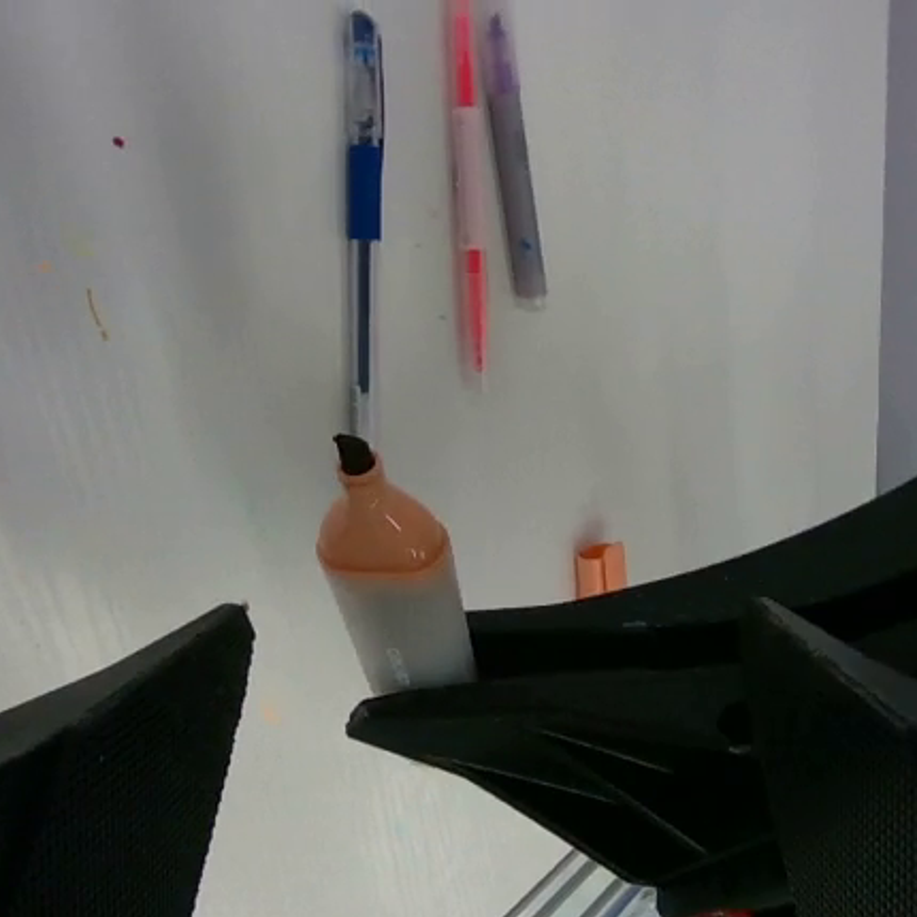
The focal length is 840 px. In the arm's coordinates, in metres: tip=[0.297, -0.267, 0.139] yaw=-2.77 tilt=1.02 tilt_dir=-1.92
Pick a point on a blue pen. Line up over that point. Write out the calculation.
Blue pen: pixel (365, 41)
Spot straight below the gripper: (442, 606)
Error right in the image: about 0.076 m, ignoring height (the point only appears left of the landing spot because of the viewpoint)
Error up in the image: about 0.144 m
Image right, in the arm's axes = (cos(yaw), sin(yaw)) = (cos(-2.77), sin(-2.77)) = (-0.932, -0.363)
Image up, in the arm's axes = (-sin(yaw), cos(yaw)) = (0.363, -0.932)
Move = error right * image right + error up * image up = 0.076 * (-0.932, -0.363) + 0.144 * (0.363, -0.932) = (-0.019, -0.162) m
Goal = tip + move = (0.297, -0.267) + (-0.019, -0.162) = (0.278, -0.429) m
Distance to move = sqrt((-0.019)^2 + (-0.162)^2) = 0.163 m
Lined up to begin with (within 0.02 m)? 0.163 >= 0.02, so no
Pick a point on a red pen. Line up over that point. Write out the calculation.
Red pen: pixel (470, 126)
Spot straight below the gripper: (442, 606)
Error right in the image: about 0.124 m
Error up in the image: about 0.129 m
Image right, in the arm's axes = (cos(yaw), sin(yaw)) = (cos(-2.77), sin(-2.77)) = (-0.932, -0.363)
Image up, in the arm's axes = (-sin(yaw), cos(yaw)) = (0.363, -0.932)
Move = error right * image right + error up * image up = 0.124 * (-0.932, -0.363) + 0.129 * (0.363, -0.932) = (-0.069, -0.165) m
Goal = tip + move = (0.297, -0.267) + (-0.069, -0.165) = (0.228, -0.432) m
Distance to move = sqrt((-0.069)^2 + (-0.165)^2) = 0.179 m
Lined up to begin with (within 0.02 m)? 0.179 >= 0.02, so no
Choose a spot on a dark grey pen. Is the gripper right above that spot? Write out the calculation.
Dark grey pen: pixel (502, 79)
Spot straight below the gripper: (442, 606)
Error right in the image: about 0.140 m
Error up in the image: about 0.148 m
Image right, in the arm's axes = (cos(yaw), sin(yaw)) = (cos(-2.77), sin(-2.77)) = (-0.932, -0.363)
Image up, in the arm's axes = (-sin(yaw), cos(yaw)) = (0.363, -0.932)
Move = error right * image right + error up * image up = 0.140 * (-0.932, -0.363) + 0.148 * (0.363, -0.932) = (-0.077, -0.189) m
Goal = tip + move = (0.297, -0.267) + (-0.077, -0.189) = (0.220, -0.456) m
Distance to move = sqrt((-0.077)^2 + (-0.189)^2) = 0.204 m
Lined up (within 0.02 m)? 0.204 >= 0.02, so no
